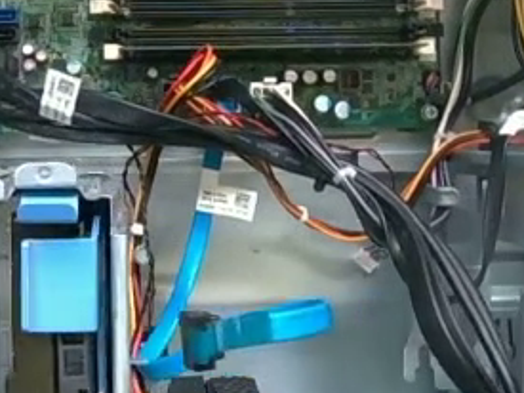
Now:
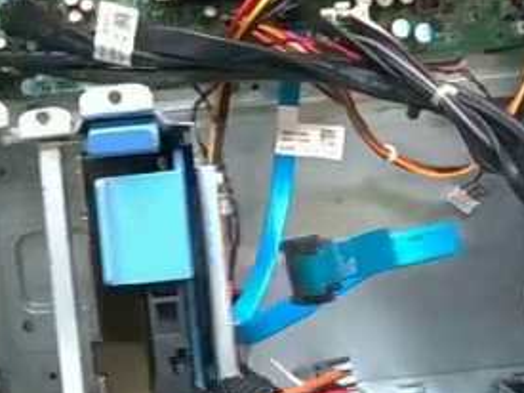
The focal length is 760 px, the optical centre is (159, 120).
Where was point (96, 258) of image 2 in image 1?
[15, 306]
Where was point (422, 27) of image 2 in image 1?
[341, 104]
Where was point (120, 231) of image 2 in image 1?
[38, 287]
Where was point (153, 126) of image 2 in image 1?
[75, 200]
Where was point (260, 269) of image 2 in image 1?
[171, 314]
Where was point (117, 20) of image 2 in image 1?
[61, 85]
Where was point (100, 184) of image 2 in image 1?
[24, 244]
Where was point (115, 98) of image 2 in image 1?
[44, 172]
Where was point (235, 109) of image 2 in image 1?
[164, 164]
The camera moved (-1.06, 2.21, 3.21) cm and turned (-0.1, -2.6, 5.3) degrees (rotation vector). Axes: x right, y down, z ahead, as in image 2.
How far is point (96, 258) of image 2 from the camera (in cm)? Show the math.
Match in image 1: (15, 306)
Lens distortion: small
Without the rotation = (15, 306) rotated by (0.1, 2.6, -5.3) degrees = (68, 314)
Shift in y = 314 - 258 = 56 px
Pixels from centre = 314 - 120 = 194 px
Depth = (focal length · move down - pixels from centre · move ahead) / shift = (760 · 2.21 - 194 · 3.21) / 56 = (1679.6 - 622.74) / 56 = 1056.86 / 56 = 18.9 cm
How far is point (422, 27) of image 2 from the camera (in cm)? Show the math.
Match in image 1: (341, 104)
Lens distortion: small
Without the rotation = (341, 104) rotated by (0.1, 2.6, -5.3) degrees = (375, 84)
Shift in y = 84 - 27 = 57 px
Pixels from centre = 84 - 120 = -36 px
Depth = (focal length · move down - pixels from centre · move ahead) / shift = (760 · 2.21 - (-36) · 3.21) / 57 = (1679.6 - (-115.56)) / 57 = 1795.16 / 57 = 31.5 cm
